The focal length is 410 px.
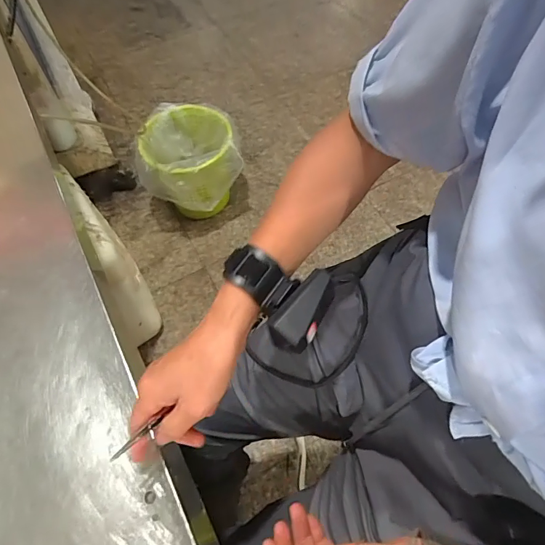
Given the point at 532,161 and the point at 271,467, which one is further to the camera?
the point at 271,467

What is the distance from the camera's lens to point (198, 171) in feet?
3.563

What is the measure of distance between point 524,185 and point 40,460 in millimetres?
451

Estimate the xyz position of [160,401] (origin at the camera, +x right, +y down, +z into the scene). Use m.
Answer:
(-0.089, 0.101, 0.327)

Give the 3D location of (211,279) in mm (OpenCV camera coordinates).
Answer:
(-180, 20, 1215)

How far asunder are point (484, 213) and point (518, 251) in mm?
26

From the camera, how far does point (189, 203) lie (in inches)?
46.88

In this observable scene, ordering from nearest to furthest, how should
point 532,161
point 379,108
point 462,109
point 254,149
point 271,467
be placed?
point 532,161 < point 462,109 < point 379,108 < point 271,467 < point 254,149

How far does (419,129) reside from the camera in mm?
303

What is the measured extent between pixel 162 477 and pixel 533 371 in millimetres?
317

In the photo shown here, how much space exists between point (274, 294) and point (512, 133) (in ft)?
0.647

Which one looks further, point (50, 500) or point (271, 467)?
point (271, 467)

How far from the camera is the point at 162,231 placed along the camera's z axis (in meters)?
1.296

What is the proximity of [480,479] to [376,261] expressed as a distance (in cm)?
20.6

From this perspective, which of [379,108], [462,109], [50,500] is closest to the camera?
[462,109]

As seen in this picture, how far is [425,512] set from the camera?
0.366 m

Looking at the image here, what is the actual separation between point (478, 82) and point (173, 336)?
102.0 centimetres

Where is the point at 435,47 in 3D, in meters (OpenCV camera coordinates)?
(0.105, -0.146, 0.262)

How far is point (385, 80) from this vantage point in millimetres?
306

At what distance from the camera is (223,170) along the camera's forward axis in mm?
1139

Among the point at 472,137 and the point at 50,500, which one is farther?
the point at 50,500

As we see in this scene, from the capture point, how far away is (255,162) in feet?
4.637

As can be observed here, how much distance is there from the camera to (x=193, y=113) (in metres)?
1.176
